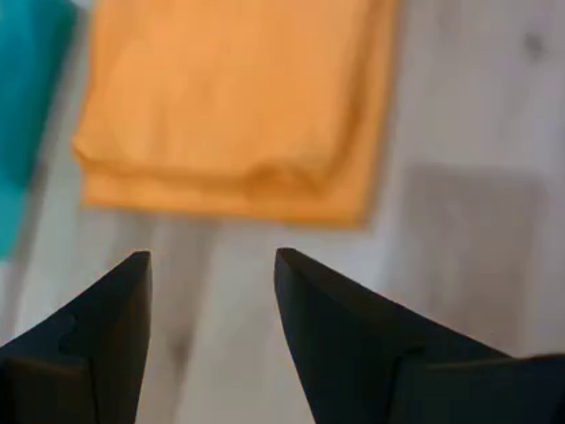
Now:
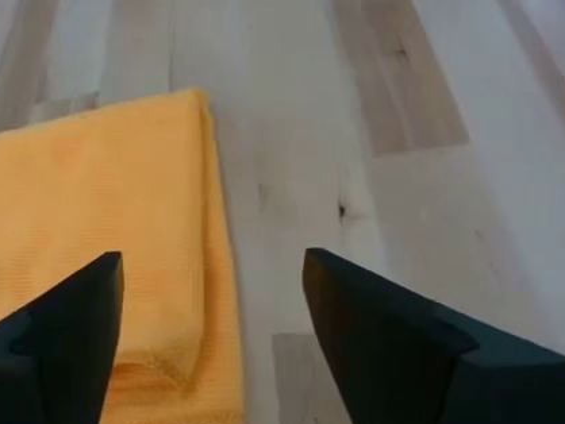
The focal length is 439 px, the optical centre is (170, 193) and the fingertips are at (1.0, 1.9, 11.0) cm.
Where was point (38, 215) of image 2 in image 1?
[224, 38]
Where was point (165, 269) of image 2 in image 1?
[316, 93]
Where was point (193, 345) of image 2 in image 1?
[327, 159]
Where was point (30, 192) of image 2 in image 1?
[219, 17]
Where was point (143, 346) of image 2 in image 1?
[285, 157]
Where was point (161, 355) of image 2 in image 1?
[298, 165]
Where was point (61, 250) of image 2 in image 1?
[239, 69]
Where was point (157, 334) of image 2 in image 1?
[299, 147]
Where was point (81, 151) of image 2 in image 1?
out of view
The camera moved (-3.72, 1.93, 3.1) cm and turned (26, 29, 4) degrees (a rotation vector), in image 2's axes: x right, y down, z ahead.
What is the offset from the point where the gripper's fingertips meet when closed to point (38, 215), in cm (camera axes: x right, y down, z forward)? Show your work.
Match in image 1: (224, 38)
Lens distortion: small
Corrected for the turn = (224, 38) rotated by (-26, -29, -4) degrees = (-12, 249)
Shift in x = -12 - 38 = -50 px
Pixels from centre = -12 - 170 = -182 px
Depth = (focal length · move right - pixels from centre · move ahead) / shift = (439 · (-3.72) - (-182) · 3.1) / (-50) = (-1633.08 - (-564.2)) / (-50) = -1068.88 / (-50) = 21.4 cm
Right of the camera = (x - centre x) · depth / focal length = (38 - 170) · 21.4 / 439 = -6.4 cm
Down from the camera = (y - centre y) · depth / focal length = (215 - 193) · 21.4 / 439 = 1.1 cm
From the fingertips = (right, down, depth) - fingertips = (-6.4, 1.1, 21.4) - (1.0, 1.9, 11.0) = (-7.4, -0.8, 10.4) cm
Between the fingers? no
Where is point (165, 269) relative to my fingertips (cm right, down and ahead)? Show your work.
Match in image 1: (316, 93)
Lens distortion: small
Corrected for the turn = (316, 93) rotated by (-26, -29, -4) degrees = (84, 298)
Shift in x = 84 - 165 = -81 px
Pixels from centre = 84 - 170 = -86 px
Depth = (focal length · move right - pixels from centre · move ahead) / shift = (439 · (-3.72) - (-86) · 3.1) / (-81) = (-1633.08 - (-266.6)) / (-81) = -1366.48 / (-81) = 16.9 cm
Right of the camera = (x - centre x) · depth / focal length = (165 - 170) · 16.9 / 439 = -0.2 cm
Down from the camera = (y - centre y) · depth / focal length = (269 - 193) · 16.9 / 439 = 2.9 cm
From the fingertips = (right, down, depth) - fingertips = (-0.2, 2.9, 16.9) - (1.0, 1.9, 11.0) = (-1.2, 1.0, 5.9) cm
Between the fingers? no
